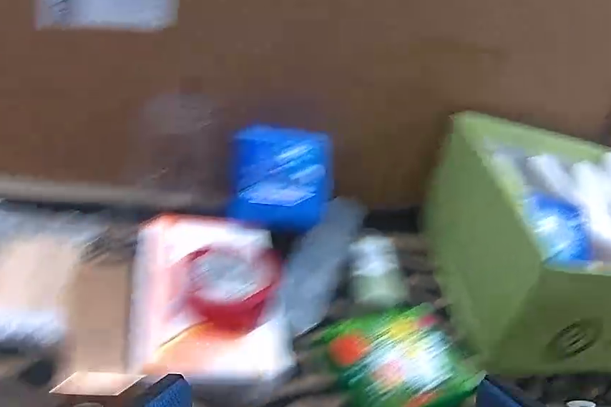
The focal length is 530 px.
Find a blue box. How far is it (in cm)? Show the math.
Position in the image: (278, 177)
Edge pixels: (276, 231), (286, 128)
Size in pixels = sqrt((286 - 276)**2 + (231 - 128)**2) = 103 px
Actual size ~ 6.3 cm
Distance from the camera = focal length * actual size / size in pixels = 530 * 6.3 / 103 = 32.4 cm
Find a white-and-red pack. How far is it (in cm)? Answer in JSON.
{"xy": [237, 348], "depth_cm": 23.8}
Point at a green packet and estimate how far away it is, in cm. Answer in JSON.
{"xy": [397, 368], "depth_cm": 25.3}
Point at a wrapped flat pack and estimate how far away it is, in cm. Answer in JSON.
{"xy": [17, 276], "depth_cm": 24.7}
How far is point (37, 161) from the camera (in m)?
0.322
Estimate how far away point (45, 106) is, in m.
0.301
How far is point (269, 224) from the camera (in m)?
0.312
